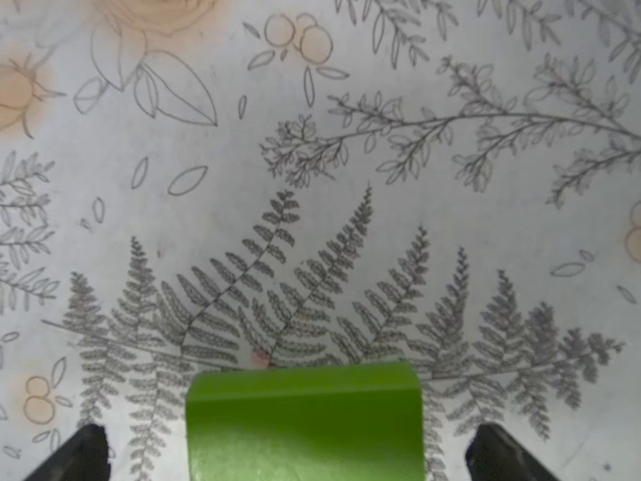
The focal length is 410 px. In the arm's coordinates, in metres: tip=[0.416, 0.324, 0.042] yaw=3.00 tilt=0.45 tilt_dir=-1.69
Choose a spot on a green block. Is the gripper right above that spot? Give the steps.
Green block: at (302, 438)
Where the gripper would land: (293, 423)
Error right in the image ≈ 0.002 m
Error up in the image ≈ -0.004 m
Image right, in the arm's axes = (cos(yaw), sin(yaw)) = (cos(3.00), sin(3.00)) = (-0.990, 0.141)
Image up, in the arm's axes = (-sin(yaw), cos(yaw)) = (-0.141, -0.990)
Move = error right * image right + error up * image up = 0.002 * (-0.990, 0.141) + (-0.004) * (-0.141, -0.990) = (-0.001, 0.004) m
New position = tip + move = (0.416, 0.324) + (-0.001, 0.004) = (0.415, 0.328) m
Distance to move = sqrt((-0.001)^2 + 0.004^2) = 0.004 m
Lined up (within 0.02 m)? 0.004 < 0.02, so yes
